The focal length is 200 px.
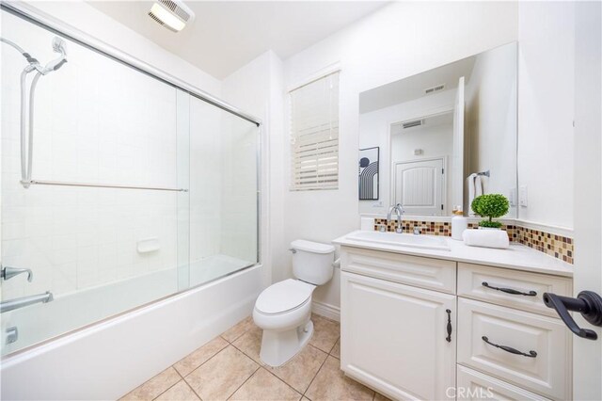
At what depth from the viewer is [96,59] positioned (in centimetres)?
153

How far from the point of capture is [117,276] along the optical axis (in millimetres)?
1636

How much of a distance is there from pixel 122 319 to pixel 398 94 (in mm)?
2266

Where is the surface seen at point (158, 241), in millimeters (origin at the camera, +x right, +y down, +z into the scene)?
(-1360, 390, 1887)

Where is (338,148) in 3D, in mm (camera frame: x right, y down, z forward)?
(323, -454, 1720)

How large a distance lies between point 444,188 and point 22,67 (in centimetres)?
277

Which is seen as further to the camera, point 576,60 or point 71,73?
point 71,73

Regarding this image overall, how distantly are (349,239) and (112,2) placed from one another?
2.42 metres

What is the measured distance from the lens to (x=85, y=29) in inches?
58.3

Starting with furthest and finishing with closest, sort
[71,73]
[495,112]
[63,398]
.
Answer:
1. [71,73]
2. [495,112]
3. [63,398]

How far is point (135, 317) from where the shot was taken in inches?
44.8

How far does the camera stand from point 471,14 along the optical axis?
1228 mm

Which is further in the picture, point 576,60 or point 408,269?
point 408,269

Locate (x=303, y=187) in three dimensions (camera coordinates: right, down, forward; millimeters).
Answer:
(23, -123, 1919)

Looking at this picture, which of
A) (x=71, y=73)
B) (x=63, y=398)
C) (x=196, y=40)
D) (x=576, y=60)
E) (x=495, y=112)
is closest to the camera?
(x=576, y=60)

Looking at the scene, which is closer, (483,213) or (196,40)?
(483,213)

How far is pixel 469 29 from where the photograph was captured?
1236mm

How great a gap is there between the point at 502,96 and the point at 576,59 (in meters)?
1.02

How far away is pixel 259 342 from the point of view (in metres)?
1.47

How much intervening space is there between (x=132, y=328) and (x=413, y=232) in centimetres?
184

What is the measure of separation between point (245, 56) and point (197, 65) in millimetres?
571

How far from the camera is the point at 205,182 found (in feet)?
6.58

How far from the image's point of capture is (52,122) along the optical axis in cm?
139
